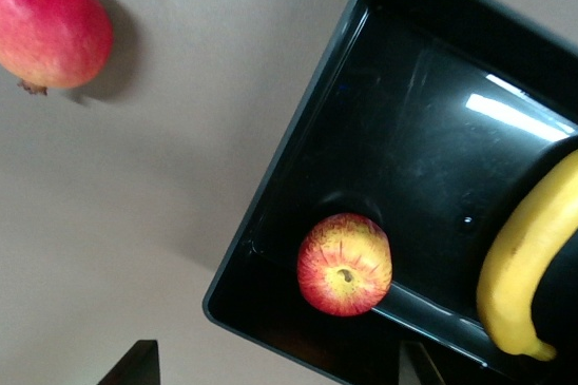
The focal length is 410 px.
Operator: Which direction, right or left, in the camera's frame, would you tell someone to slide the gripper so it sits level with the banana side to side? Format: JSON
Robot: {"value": "right"}
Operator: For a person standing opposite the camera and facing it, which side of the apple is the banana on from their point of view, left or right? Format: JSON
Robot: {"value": "left"}
